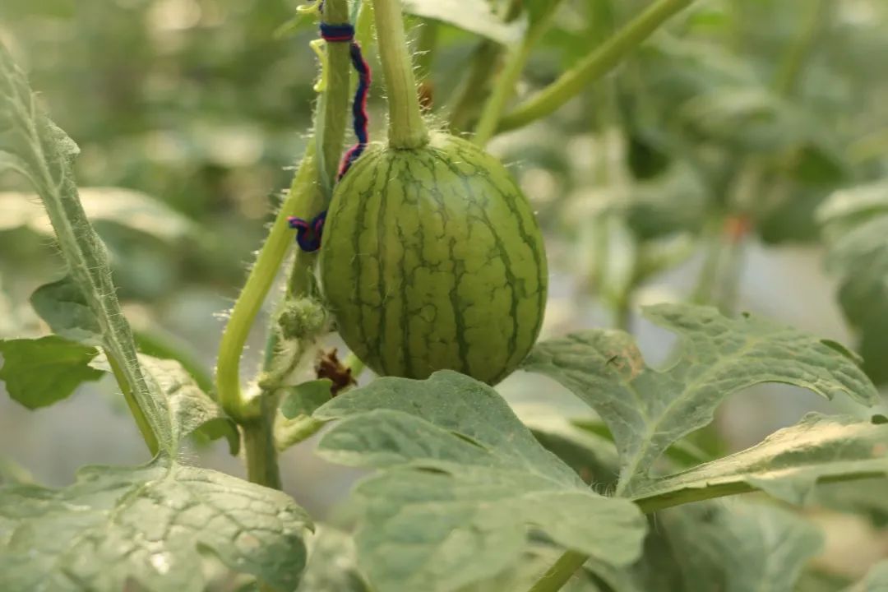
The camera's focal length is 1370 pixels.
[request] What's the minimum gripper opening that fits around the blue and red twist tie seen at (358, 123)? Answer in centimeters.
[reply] 0.4 centimeters, roughly.
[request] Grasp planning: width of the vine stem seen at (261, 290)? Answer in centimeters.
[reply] Best guess: 0.7 centimeters.
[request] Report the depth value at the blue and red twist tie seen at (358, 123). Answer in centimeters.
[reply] 42.2 centimeters from the camera.
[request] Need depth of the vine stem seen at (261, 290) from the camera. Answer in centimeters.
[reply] Its depth is about 41.2 centimeters.
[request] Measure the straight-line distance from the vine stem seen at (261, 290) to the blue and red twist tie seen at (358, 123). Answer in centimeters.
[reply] 6.0 centimeters
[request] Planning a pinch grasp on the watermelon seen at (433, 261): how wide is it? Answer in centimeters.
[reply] Just about 7.5 centimeters.
